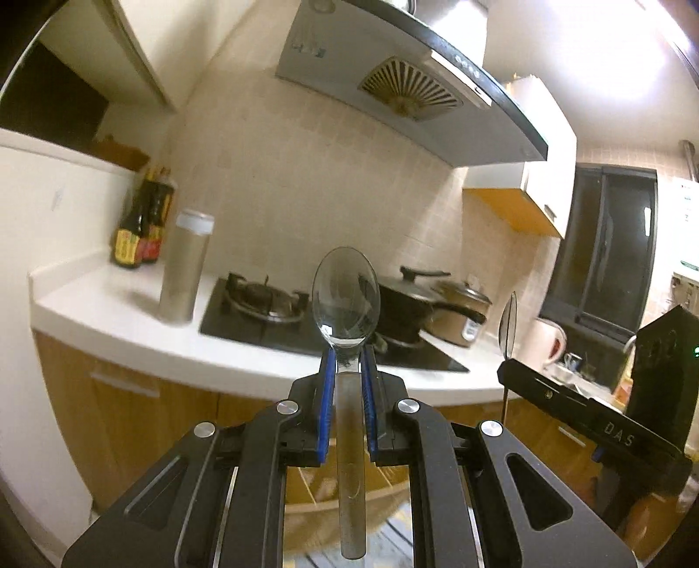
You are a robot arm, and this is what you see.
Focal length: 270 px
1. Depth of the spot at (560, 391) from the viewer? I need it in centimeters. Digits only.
11.2
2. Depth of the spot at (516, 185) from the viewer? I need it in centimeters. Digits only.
87.4
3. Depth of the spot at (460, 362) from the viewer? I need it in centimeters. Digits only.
81.1
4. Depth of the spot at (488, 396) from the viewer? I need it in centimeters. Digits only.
66.8
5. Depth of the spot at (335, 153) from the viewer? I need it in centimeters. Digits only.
90.8
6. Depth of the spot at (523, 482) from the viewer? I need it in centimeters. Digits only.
4.8
